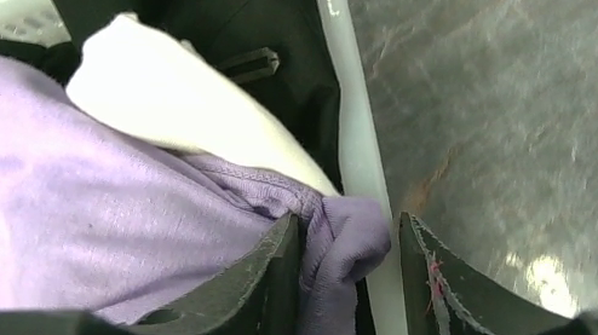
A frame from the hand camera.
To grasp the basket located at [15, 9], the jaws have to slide left.
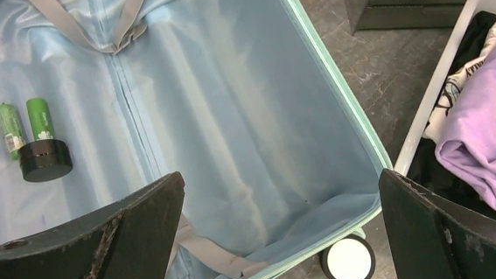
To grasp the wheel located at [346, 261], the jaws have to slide right.
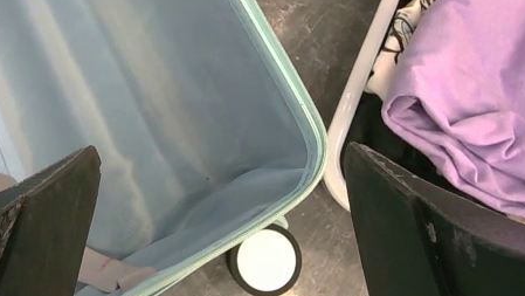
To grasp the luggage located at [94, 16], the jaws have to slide left.
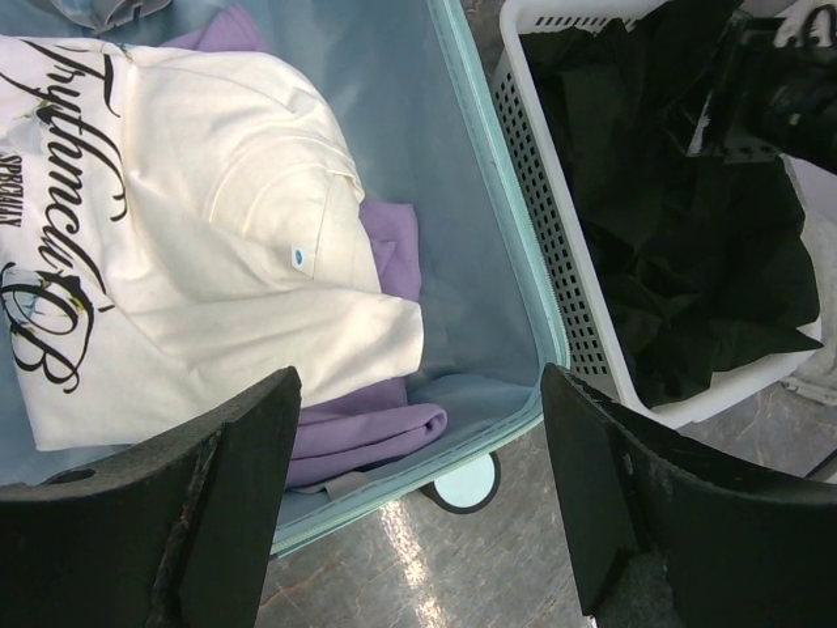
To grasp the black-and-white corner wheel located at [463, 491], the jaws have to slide right.
